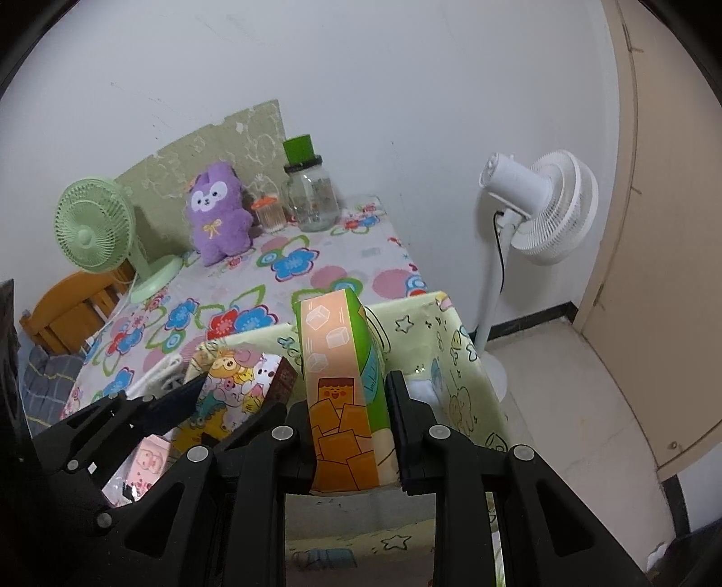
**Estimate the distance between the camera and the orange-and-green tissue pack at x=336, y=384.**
roughly 0.080 metres

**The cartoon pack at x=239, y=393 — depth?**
roughly 0.131 metres

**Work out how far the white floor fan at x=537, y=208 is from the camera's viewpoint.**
roughly 0.479 metres

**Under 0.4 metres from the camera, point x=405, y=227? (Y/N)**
N

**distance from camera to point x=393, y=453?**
roughly 0.073 metres

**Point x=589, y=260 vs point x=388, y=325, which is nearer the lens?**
point x=388, y=325

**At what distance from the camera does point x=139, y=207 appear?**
roughly 0.517 metres

